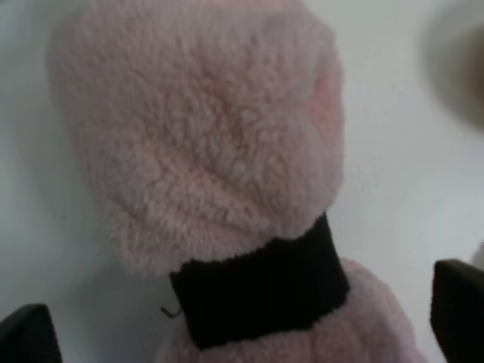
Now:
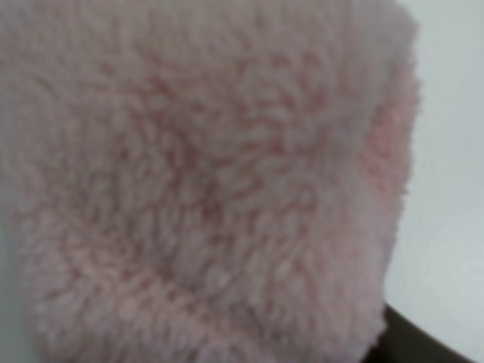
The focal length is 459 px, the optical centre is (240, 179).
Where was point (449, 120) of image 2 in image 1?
[379, 107]
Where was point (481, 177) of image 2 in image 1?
[403, 149]
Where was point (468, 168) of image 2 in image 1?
[393, 143]
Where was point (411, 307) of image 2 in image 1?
[350, 246]
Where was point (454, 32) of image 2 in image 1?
[383, 40]
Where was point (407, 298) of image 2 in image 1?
[347, 240]
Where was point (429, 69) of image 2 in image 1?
[364, 68]
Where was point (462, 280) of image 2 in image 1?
[388, 227]
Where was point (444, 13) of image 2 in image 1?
[375, 26]
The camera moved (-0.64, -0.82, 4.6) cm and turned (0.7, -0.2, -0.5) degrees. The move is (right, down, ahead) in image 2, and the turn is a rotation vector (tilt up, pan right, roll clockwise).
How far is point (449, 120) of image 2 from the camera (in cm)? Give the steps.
In image 1: (379, 107)
Lens distortion: small
With the camera's turn undone = (379, 107) rotated by (-0.7, 0.2, 0.5) degrees = (381, 114)
Shift in x = 381 − 449 = -68 px
Pixels from centre = 381 − 240 = 141 px
Depth = (focal length × move right − pixels from centre × move ahead) ÷ shift = (459 × (-0.64) − 141 × 4.6) ÷ (-68) = (-293.76 − 648.6) ÷ (-68) = -942.36 ÷ (-68) = 13.9 cm
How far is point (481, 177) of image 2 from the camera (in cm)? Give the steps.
In image 1: (403, 149)
Lens distortion: small
With the camera's turn undone = (403, 149) rotated by (-0.7, 0.2, 0.5) degrees = (405, 156)
Shift in x = 405 − 481 = -76 px
Pixels from centre = 405 − 240 = 165 px
Depth = (focal length × move right − pixels from centre × move ahead) ÷ shift = (459 × (-0.64) − 165 × 4.6) ÷ (-76) = (-293.76 − 759) ÷ (-76) = -1052.76 ÷ (-76) = 13.9 cm
